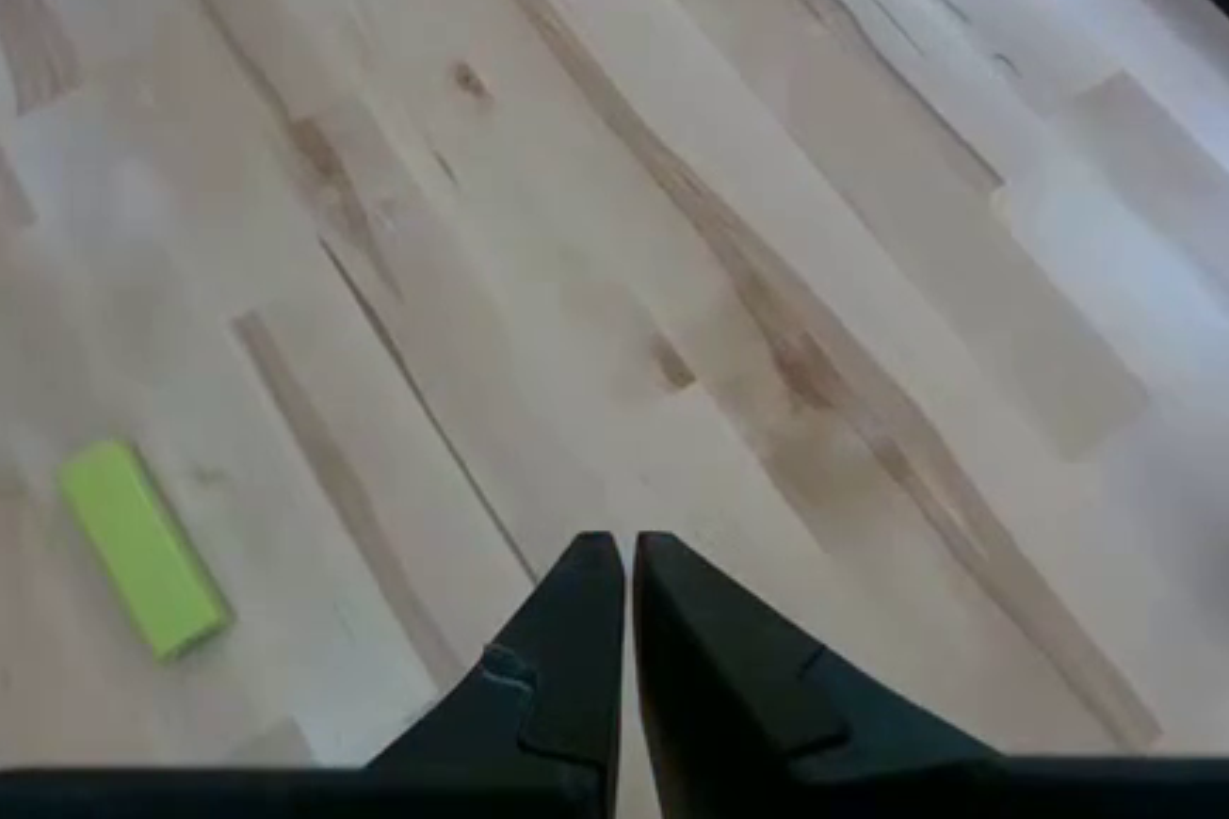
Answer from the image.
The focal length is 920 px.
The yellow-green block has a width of 1 in.
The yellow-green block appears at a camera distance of 12 in.
